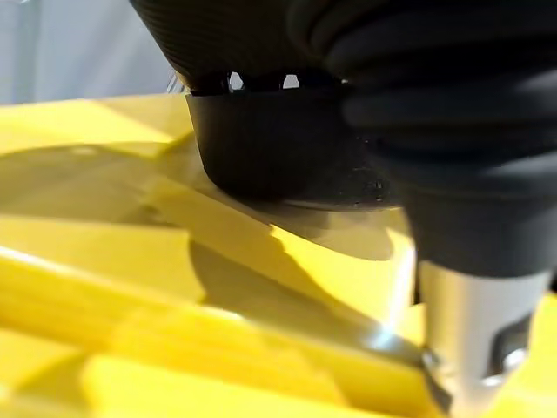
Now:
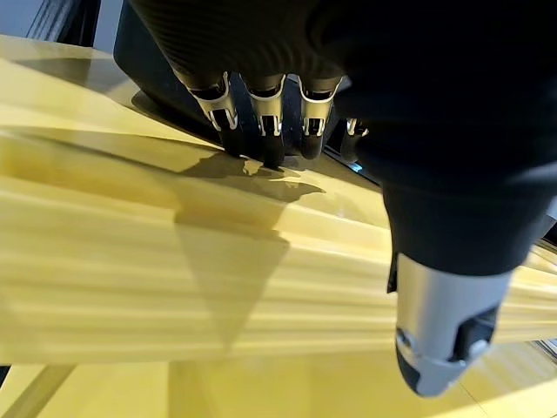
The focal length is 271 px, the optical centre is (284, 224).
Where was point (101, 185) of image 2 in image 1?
moved
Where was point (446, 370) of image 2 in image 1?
on the gripper
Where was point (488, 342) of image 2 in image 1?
on the gripper
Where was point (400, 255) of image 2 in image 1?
on the gripper
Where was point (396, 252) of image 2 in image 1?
on the gripper
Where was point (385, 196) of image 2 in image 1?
on the gripper
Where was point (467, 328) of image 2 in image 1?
on the gripper
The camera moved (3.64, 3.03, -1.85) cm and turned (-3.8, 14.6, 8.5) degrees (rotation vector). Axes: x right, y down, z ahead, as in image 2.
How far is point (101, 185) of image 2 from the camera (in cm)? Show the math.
In image 1: it moved, so can't triangulate
Estimated depth ≈ 6.8 cm
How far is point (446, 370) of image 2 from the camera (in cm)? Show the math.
In image 1: it moves with the camera, so can't triangulate
Estimated depth ≈ 7.2 cm
